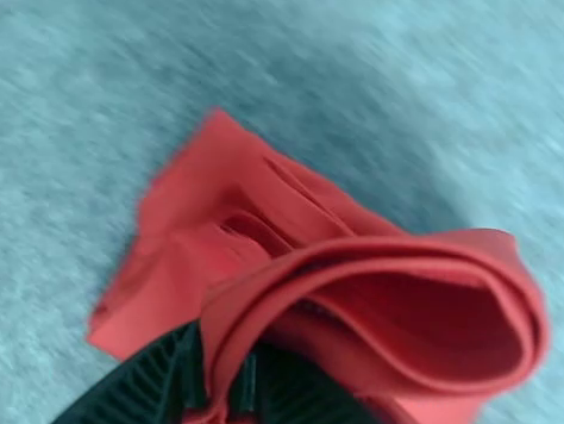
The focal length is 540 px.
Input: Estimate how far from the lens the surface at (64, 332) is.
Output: 24.2 centimeters from the camera.
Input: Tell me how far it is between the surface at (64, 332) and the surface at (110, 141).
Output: It's about 9.0 centimeters.
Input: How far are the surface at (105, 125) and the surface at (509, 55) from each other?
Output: Just about 18.8 centimeters.
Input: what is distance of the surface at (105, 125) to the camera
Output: Its depth is about 25.1 centimeters.
